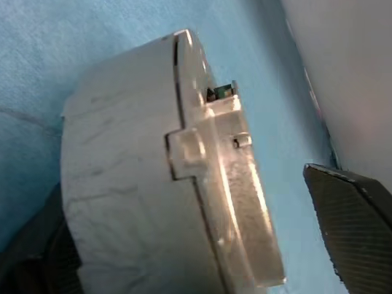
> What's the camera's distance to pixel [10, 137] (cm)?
7.8
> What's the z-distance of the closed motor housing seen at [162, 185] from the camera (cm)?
5.7
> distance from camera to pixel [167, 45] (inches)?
2.9
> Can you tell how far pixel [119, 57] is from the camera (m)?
0.075
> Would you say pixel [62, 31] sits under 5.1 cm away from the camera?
no
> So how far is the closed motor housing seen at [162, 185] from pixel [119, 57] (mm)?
39
